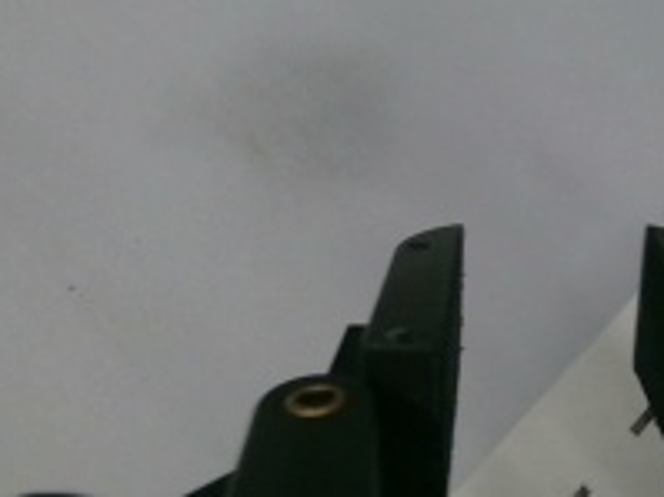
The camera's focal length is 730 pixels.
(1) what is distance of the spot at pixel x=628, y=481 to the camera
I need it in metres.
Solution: 0.154 metres
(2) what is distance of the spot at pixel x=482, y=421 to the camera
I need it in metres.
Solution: 0.194 metres
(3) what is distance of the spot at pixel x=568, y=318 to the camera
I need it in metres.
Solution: 0.202 metres
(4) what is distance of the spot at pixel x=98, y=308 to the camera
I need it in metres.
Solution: 0.224 metres
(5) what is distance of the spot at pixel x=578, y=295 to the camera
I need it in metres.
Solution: 0.205 metres
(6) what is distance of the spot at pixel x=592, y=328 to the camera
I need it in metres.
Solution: 0.200 metres
